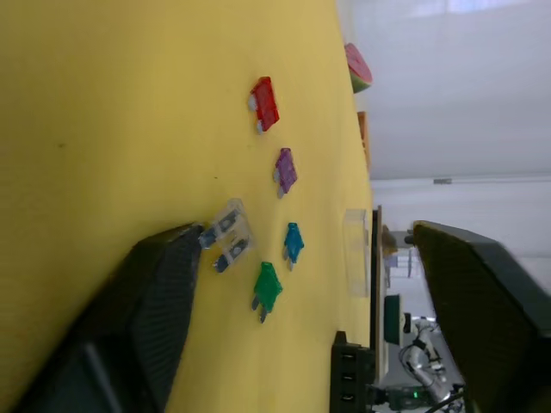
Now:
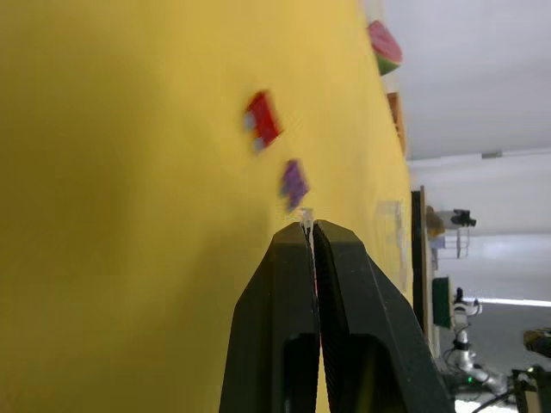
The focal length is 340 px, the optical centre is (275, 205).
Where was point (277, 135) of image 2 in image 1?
[275, 122]
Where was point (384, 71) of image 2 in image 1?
[356, 90]
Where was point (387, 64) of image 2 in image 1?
[359, 83]
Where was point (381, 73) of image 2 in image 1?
[354, 91]
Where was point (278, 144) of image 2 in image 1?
[275, 130]
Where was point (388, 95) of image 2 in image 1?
[358, 113]
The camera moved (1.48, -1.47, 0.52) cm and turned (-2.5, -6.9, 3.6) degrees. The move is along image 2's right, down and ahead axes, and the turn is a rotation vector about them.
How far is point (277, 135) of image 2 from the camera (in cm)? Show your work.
Match in image 1: (275, 122)
Lens distortion: small
With the camera's turn undone = (275, 122) rotated by (2.5, 6.9, -3.6) degrees = (311, 104)
Shift in x = 311 - 277 = 34 px
Pixels from centre = 311 - 275 = 36 px
Depth = (focal length * move right - pixels from centre * move ahead) / shift = (340 * 1.48 - 36 * 0.52) / 34 = (503.2 - 18.72) / 34 = 484.48 / 34 = 14.2 cm
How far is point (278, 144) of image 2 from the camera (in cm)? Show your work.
Match in image 1: (275, 130)
Lens distortion: small
With the camera's turn undone = (275, 130) rotated by (2.5, 6.9, -3.6) degrees = (311, 113)
Shift in x = 311 - 278 = 33 px
Pixels from centre = 311 - 275 = 36 px
Depth = (focal length * move right - pixels from centre * move ahead) / shift = (340 * 1.48 - 36 * 0.52) / 33 = (503.2 - 18.72) / 33 = 484.48 / 33 = 14.7 cm
